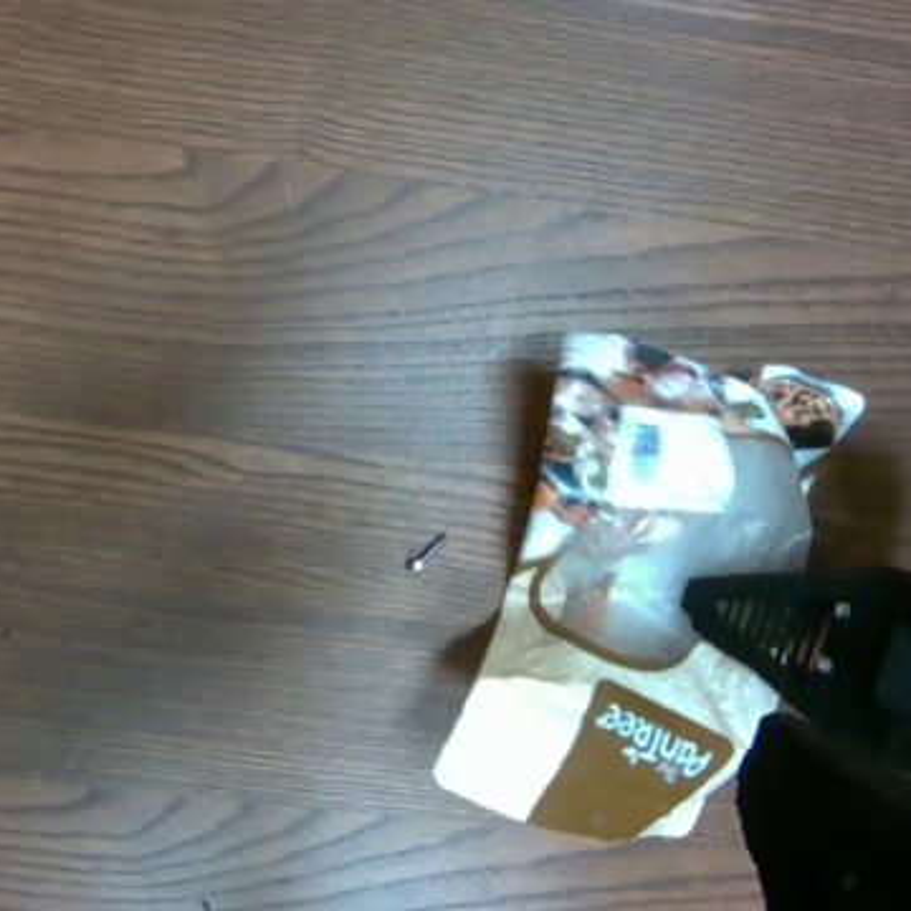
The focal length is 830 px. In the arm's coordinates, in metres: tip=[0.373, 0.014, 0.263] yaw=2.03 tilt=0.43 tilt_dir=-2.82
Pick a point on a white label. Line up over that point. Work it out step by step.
White label: pixel (674, 459)
Spot straight below the gripper: (306, 511)
Offset right in the image ≈ 0.143 m
Offset up in the image ≈ 0.027 m
Image right, in the arm's axes = (cos(yaw), sin(yaw)) = (cos(2.03), sin(2.03)) = (-0.443, 0.896)
Image up, in the arm's axes = (-sin(yaw), cos(yaw)) = (-0.896, -0.443)
Move = offset right × image right + offset up × image up = 0.143 × (-0.443, 0.896) + 0.027 × (-0.896, -0.443) = (-0.088, 0.116) m
Target = tip + move = (0.373, 0.014) + (-0.088, 0.116) = (0.285, 0.130) m
Length of the move = √((-0.088)² + 0.116²) = 0.146 m
Lined up before moving (within 0.02 m)? 0.146 ≥ 0.02, so no
